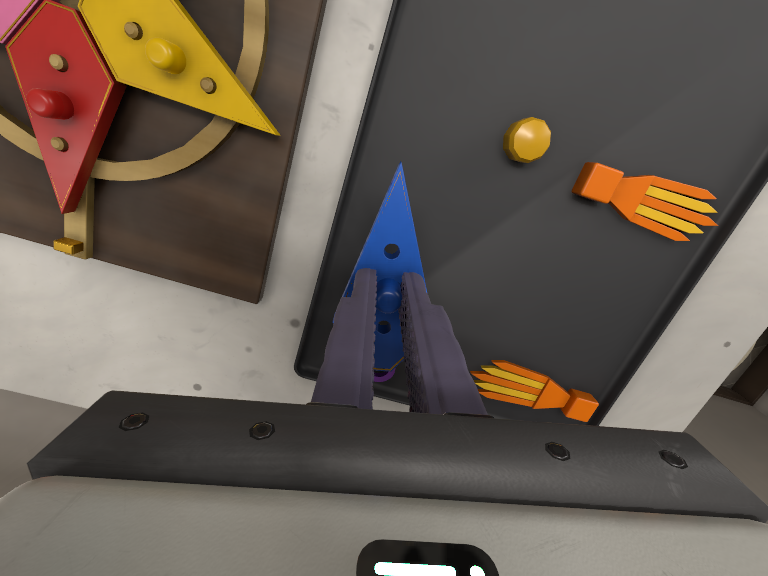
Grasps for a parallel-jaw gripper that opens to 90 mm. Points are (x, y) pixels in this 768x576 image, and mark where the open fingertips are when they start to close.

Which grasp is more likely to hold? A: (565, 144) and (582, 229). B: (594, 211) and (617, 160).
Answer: B

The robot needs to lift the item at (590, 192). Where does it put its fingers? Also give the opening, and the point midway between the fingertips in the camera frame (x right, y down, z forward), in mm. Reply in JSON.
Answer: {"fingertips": [[565, 172], [619, 191]], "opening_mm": 47, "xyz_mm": [159, -81, 271]}

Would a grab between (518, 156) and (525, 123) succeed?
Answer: No

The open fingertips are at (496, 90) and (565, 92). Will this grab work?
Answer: No

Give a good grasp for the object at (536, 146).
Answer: [[519, 176], [527, 102]]

